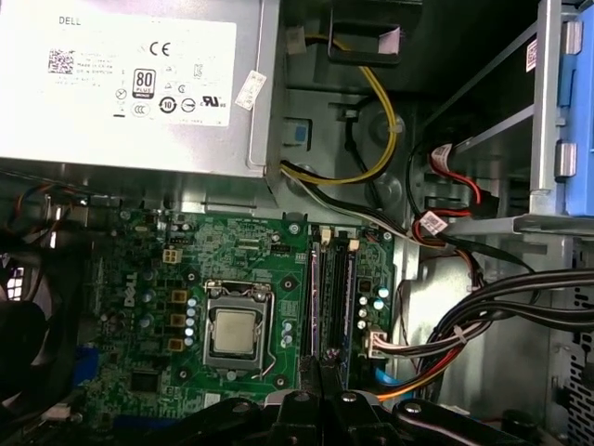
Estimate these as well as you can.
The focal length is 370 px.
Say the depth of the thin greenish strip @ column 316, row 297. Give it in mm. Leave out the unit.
281
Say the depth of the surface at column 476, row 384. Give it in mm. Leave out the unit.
305
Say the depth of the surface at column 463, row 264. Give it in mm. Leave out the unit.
303
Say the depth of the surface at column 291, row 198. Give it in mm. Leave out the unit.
299
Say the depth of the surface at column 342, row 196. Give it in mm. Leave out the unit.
298
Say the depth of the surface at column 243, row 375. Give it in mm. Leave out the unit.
282
